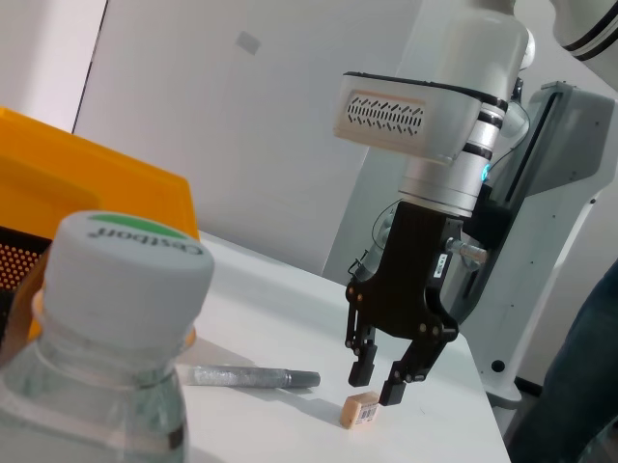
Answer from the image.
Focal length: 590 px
[request] What's nearer the camera in this picture, the eraser seen at x=360, y=409 or the bottle cap seen at x=126, y=266?
A: the eraser
B: the bottle cap
[reply] B
[request] How wide do my fingers need to spread to hold the eraser seen at x=360, y=409?
A: 63 millimeters
B: 32 millimeters
[reply] B
[request] distance from the bottle cap seen at x=126, y=266 to the eraser seen at x=360, y=409?
A: 358 millimeters
B: 190 millimeters
[reply] A
